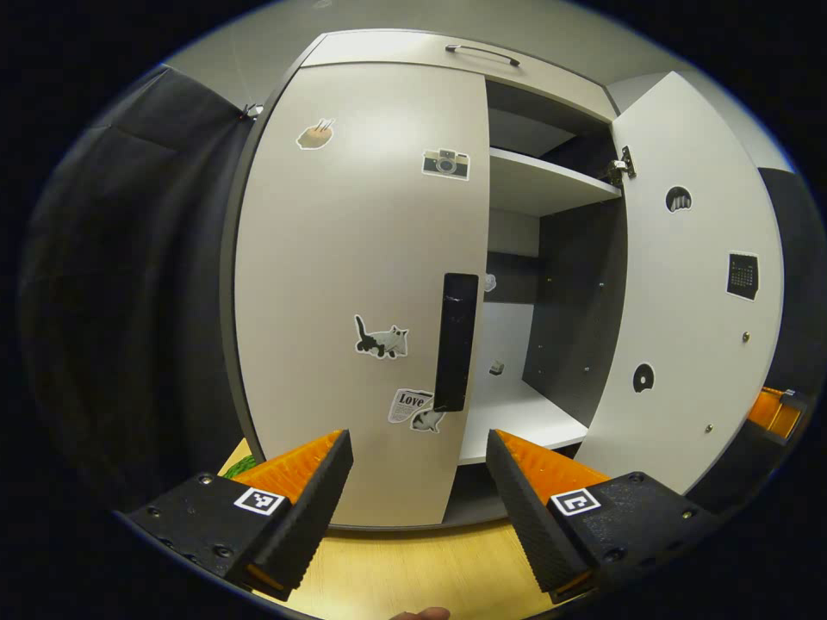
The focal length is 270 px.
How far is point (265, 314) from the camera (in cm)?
22.6
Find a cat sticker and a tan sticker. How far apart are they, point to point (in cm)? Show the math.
Cat sticker: pixel (382, 337), depth ~ 25.0 cm
Tan sticker: pixel (315, 136), depth ~ 20.0 cm
Offset across the image ~ 22.9 cm
Depth offset = 25.0 - 20.0 = 5.0 cm
Total distance = sqrt(offset across the image**2 + depth offset**2) = sqrt(22.9**2 + 5.0**2) = 23.4 cm
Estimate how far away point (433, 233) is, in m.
0.239
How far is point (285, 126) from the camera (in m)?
0.190
